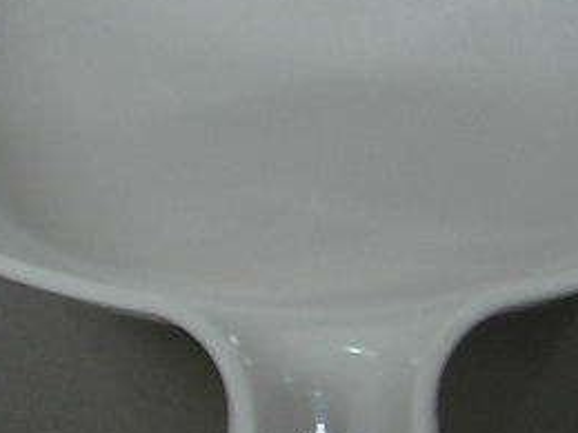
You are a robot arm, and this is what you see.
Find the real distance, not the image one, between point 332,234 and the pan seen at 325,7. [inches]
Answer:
About 2.2 inches.
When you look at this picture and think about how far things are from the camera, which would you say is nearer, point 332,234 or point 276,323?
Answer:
Point 276,323.
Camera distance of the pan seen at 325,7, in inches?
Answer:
About 9.8 inches.
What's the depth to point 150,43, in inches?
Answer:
About 9.7 inches.
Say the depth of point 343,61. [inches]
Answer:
About 9.6 inches.
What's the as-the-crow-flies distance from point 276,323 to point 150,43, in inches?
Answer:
About 4.3 inches.
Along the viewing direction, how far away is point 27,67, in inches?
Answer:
About 9.7 inches.
